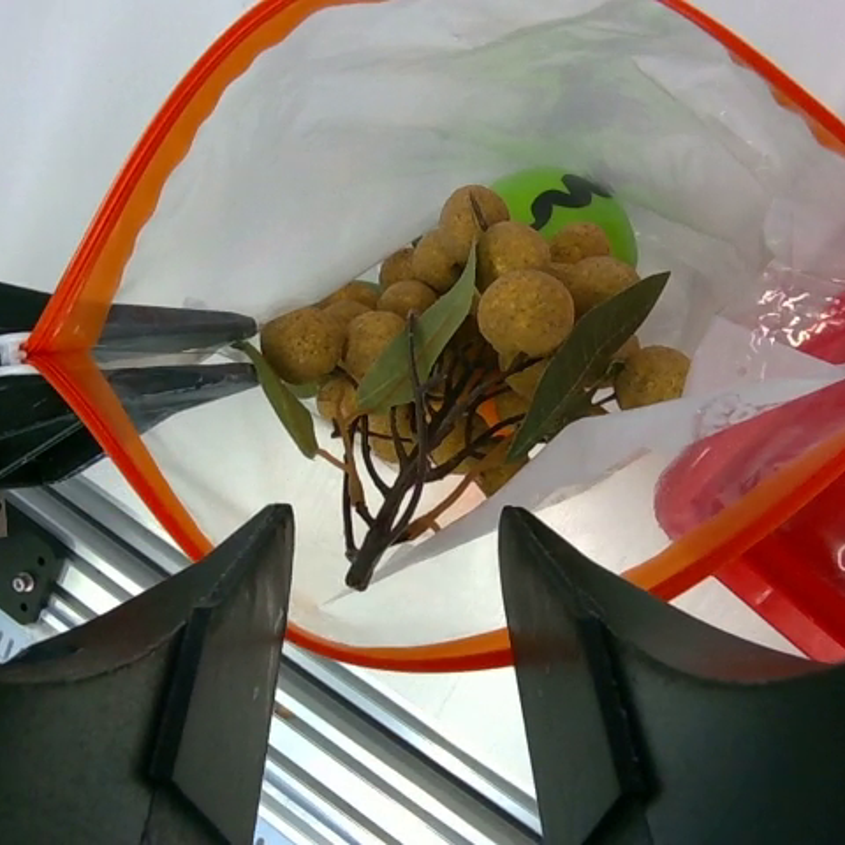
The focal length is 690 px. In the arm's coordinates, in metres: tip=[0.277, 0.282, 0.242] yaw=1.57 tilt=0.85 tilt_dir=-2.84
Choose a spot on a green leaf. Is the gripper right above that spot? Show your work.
Green leaf: at (592, 333)
Where the gripper would land: (538, 436)
Gap right in the image ≈ 0.039 m
Gap up in the image ≈ 0.041 m
Image right, in the arm's axes = (cos(yaw), sin(yaw)) = (cos(1.57), sin(1.57)) = (0.001, 1.000)
Image up, in the arm's axes = (-sin(yaw), cos(yaw)) = (-1.000, 0.001)
Move = gap right * image right + gap up * image up = 0.039 * (0.001, 1.000) + 0.041 * (-1.000, 0.001) = (-0.041, 0.039) m
New position = tip + move = (0.277, 0.282) + (-0.041, 0.039) = (0.236, 0.321) m
Distance to move = sqrt((-0.041)^2 + 0.039^2) = 0.057 m
Lined up (within 0.02 m)? 0.057 >= 0.02, so no
